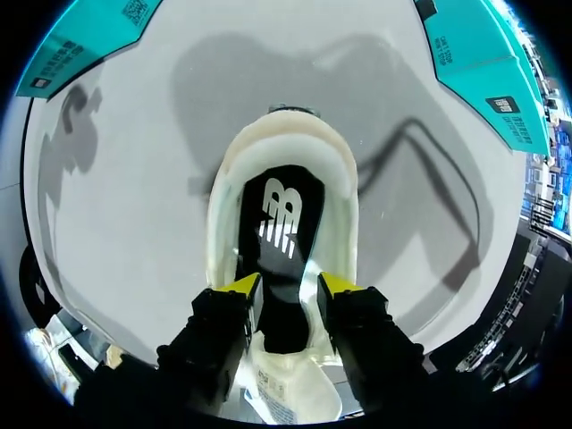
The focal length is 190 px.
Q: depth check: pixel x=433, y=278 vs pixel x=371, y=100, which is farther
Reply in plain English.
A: Pixel x=433, y=278, by depth.
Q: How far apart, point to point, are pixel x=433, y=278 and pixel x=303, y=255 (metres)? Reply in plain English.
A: Straight line: 0.255 metres.
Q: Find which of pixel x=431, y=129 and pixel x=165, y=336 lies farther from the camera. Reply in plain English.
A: It would be pixel x=165, y=336.
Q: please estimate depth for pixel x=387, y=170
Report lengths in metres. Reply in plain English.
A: Estimated at 0.177 metres.
